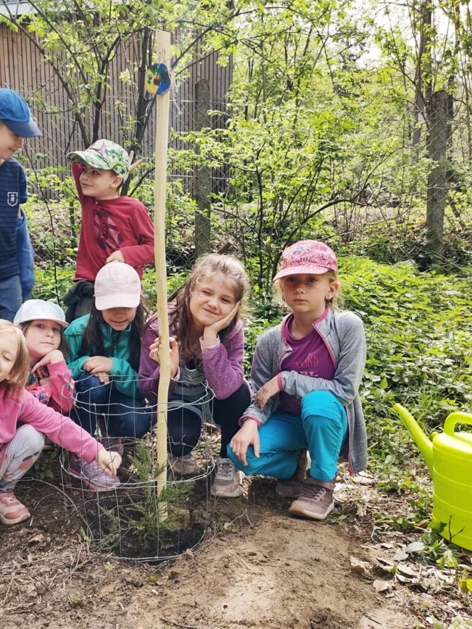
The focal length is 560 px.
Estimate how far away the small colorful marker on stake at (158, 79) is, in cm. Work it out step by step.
Opposite edges: (158, 62), (158, 95)
Actual span ≈ 10.2 cm
Apparent span = 95 - 62 = 33 px
Depth = focal length × actual span / apparent span = 560 × 10.2 / 33 = 173.1 cm
